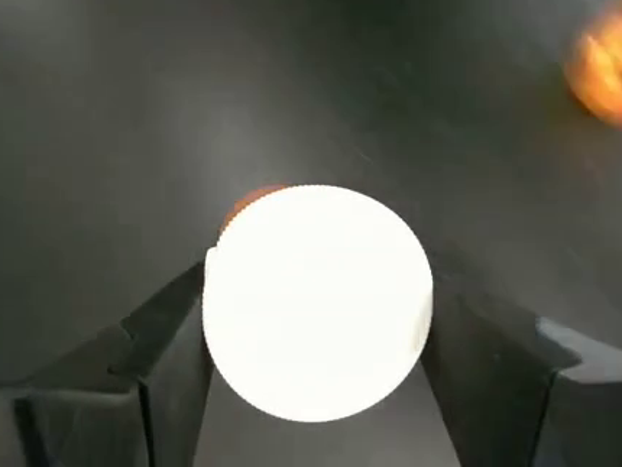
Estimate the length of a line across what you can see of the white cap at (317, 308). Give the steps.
True span ≈ 4.4 cm
Opposite edges: (317, 187), (317, 421)
Span in pixels = 421 − 187 = 234 px
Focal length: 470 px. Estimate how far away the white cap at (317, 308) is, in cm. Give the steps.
Distance from the camera = focal length × true span / span in pixels = 470 × 4.4 / 234 = 8.8 cm
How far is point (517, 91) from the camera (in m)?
0.19
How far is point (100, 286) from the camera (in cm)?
21.8
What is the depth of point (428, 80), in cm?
20.0
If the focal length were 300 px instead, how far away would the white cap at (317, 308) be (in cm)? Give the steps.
Distance from the camera = focal length × true span / span in pixels = 300 × 4.4 / 234 = 5.6 cm
